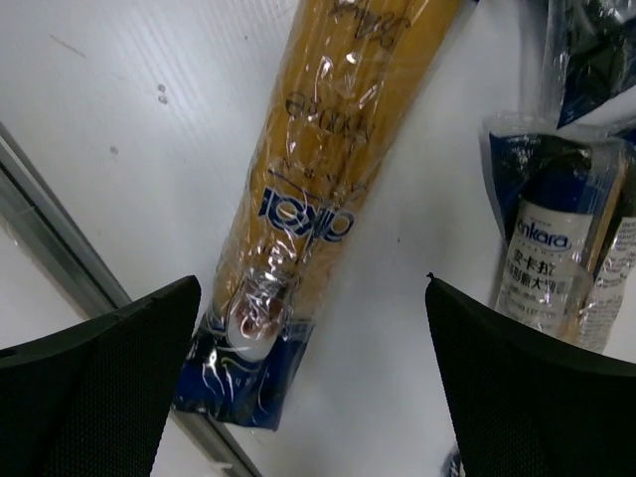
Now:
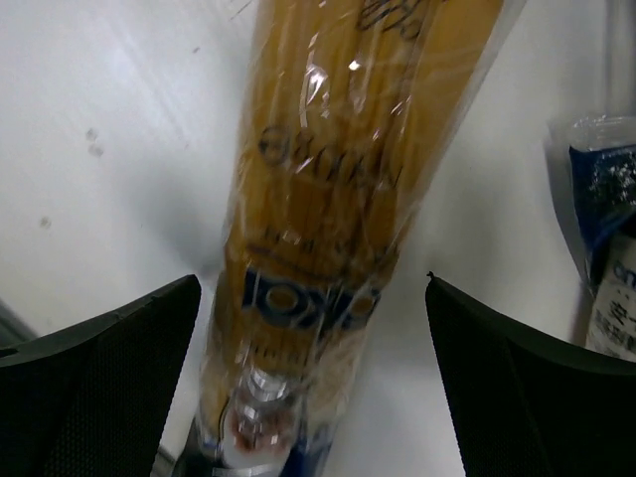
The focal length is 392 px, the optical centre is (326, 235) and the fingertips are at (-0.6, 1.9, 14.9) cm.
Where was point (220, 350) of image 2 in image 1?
[237, 248]
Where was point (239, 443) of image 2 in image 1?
[240, 325]
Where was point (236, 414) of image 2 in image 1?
[242, 300]
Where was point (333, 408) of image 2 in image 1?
[312, 308]
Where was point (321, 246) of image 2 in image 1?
[318, 175]
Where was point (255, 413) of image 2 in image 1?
[256, 300]
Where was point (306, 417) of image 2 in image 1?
[291, 309]
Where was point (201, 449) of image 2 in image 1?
[210, 330]
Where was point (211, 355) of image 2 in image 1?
[228, 256]
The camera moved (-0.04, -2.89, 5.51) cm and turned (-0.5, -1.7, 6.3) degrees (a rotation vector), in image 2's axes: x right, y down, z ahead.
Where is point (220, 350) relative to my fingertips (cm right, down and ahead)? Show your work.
Same point in image 1: (237, 248)
Lens distortion: small
With the camera's turn undone = (237, 248) rotated by (0.5, 1.7, -6.3) degrees = (251, 254)
Parallax in y = 254 - 350 = -96 px
Pixels from centre = 254 - 235 = 19 px
Depth = (focal length · move down - pixels from centre · move ahead) / parallax = (392 · (-2.89) - 19 · 5.51) / (-96) = (-1132.88 - 104.69) / (-96) = -1237.57 / (-96) = 12.9 cm
Right of the camera = (x - centre x) · depth / focal length = (220 - 326) · 12.9 / 392 = -3.5 cm
Down from the camera = (y - centre y) · depth / focal length = (350 - 235) · 12.9 / 392 = 3.8 cm
From the fingertips = (right, down, depth) - fingertips = (-3.5, 3.8, 12.9) - (-0.6, 1.9, 14.9) = (-2.9, 1.9, -2.0) cm
Is that point where the fingertips would close? maybe
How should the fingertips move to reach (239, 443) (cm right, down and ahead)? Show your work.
Same point in image 1: (240, 325)
Lens distortion: small
With the camera's turn undone = (240, 325) rotated by (0.5, 1.7, -6.3) degrees = (262, 329)
Parallax in y = 329 - 443 = -114 px
Pixels from centre = 329 - 235 = 94 px
Depth = (focal length · move down - pixels from centre · move ahead) / parallax = (392 · (-2.89) - 94 · 5.51) / (-114) = (-1132.88 - 517.94) / (-114) = -1650.82 / (-114) = 14.5 cm
Right of the camera = (x - centre x) · depth / focal length = (239 - 326) · 14.5 / 392 = -3.2 cm
Down from the camera = (y - centre y) · depth / focal length = (443 - 235) · 14.5 / 392 = 7.7 cm
From the fingertips = (right, down, depth) - fingertips = (-3.2, 7.7, 14.5) - (-0.6, 1.9, 14.9) = (-2.6, 5.8, -0.4) cm
Is that point where the fingertips would close? no
